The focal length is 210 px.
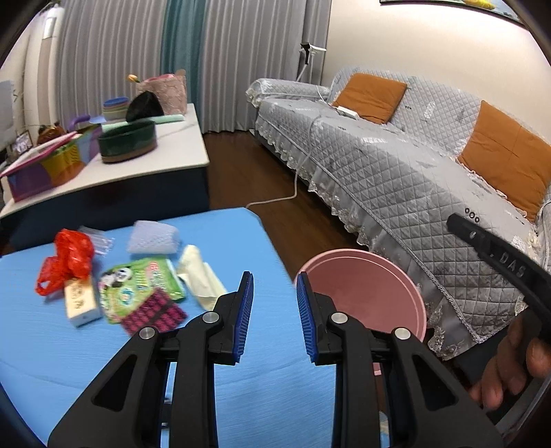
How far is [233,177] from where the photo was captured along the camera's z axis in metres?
1.216

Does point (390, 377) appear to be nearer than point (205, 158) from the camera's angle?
Yes

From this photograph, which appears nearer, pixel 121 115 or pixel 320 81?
pixel 121 115

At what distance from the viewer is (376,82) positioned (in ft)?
3.596

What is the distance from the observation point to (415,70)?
35.72 inches

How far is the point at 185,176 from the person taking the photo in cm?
33.7

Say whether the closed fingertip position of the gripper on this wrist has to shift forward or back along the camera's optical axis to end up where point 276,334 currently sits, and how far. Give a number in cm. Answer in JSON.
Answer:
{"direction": "forward", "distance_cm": 9.2}

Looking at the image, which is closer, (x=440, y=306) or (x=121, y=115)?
(x=440, y=306)

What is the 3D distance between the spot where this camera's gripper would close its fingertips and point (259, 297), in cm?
14.6

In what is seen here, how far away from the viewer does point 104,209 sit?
0.964 feet

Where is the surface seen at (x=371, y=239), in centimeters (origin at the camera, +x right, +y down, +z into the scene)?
(33.4, 5.2, 69.2)

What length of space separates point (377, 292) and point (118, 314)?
46.3 centimetres

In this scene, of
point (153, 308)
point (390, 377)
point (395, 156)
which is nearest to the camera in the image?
point (390, 377)

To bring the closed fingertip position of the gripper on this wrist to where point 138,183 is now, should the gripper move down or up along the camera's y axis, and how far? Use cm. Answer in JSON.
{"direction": "up", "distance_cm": 10.5}

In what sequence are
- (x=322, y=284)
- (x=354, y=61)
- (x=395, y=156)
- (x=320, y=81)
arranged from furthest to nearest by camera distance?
(x=320, y=81)
(x=354, y=61)
(x=395, y=156)
(x=322, y=284)

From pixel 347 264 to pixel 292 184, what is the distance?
0.859 m

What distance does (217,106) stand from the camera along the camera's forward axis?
5.967 feet

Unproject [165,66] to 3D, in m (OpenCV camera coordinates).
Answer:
(-1.007, -1.440, 1.332)

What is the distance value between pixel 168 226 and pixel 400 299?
17.24 inches

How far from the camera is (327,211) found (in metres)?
1.009

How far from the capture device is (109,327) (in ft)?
0.604

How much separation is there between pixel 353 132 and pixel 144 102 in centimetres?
76.8

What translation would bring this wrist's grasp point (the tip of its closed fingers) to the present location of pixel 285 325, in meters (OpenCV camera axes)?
(0.012, 0.086, 0.104)

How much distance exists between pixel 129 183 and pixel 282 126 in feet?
3.491

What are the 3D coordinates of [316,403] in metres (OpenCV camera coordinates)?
(0.042, 0.184, 0.158)

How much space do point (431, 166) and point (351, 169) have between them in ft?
0.976

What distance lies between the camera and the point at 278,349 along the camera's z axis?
20.9 cm
